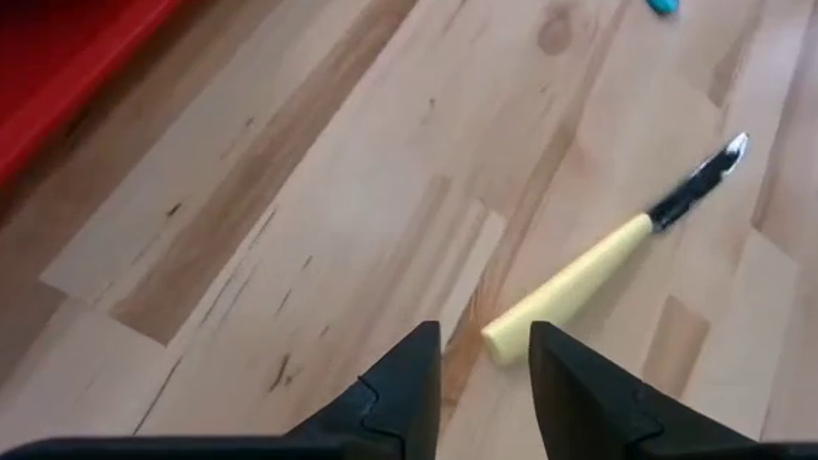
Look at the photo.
Relative to the gripper, how far over to the left or right is the yellow-handled knife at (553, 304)?
[A] 35 mm left
[B] 35 mm right
B

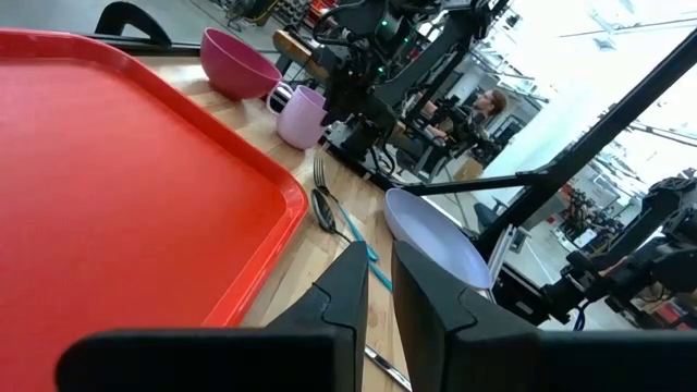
Relative to the gripper, how far over to the left or right is the tray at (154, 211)?
[A] 189 mm right
[B] 189 mm left
B

